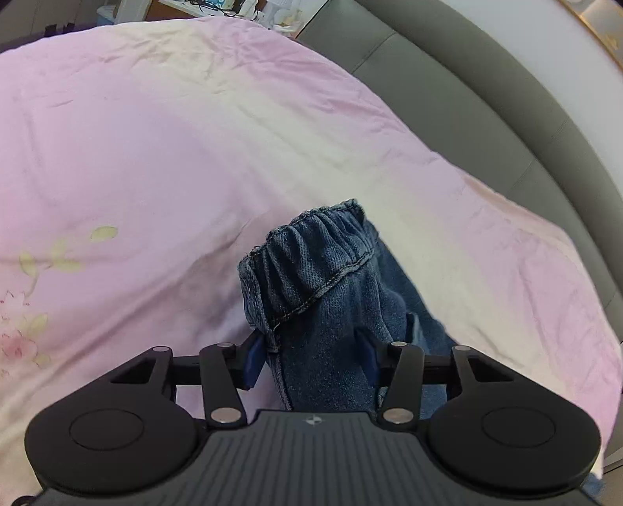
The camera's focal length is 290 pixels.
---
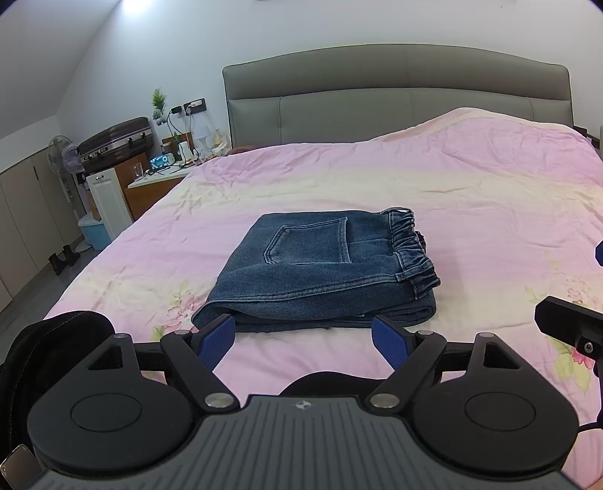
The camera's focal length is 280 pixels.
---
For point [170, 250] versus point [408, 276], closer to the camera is point [408, 276].
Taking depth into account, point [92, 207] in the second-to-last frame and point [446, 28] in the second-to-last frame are 114 cm apart.
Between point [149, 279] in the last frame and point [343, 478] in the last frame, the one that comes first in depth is point [343, 478] in the last frame.
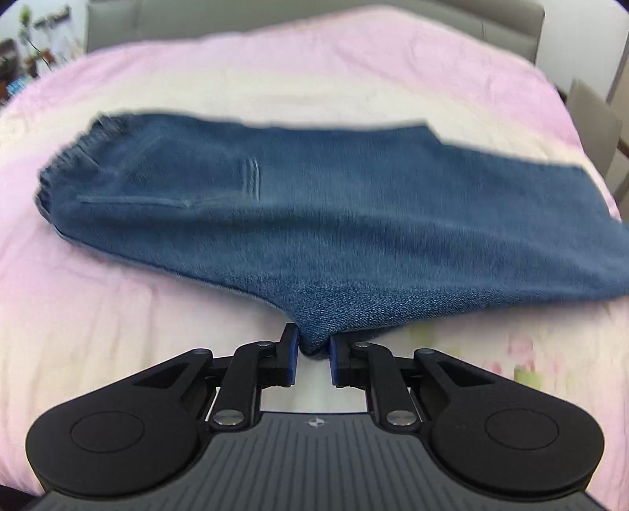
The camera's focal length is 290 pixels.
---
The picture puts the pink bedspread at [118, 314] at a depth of 17 cm.
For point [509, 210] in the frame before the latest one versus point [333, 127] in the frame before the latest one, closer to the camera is point [509, 210] in the frame before the latest one.
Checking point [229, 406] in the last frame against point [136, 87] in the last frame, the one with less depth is point [229, 406] in the last frame.
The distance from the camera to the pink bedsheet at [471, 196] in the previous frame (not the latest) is 58 cm.
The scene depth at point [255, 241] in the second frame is 48 cm.
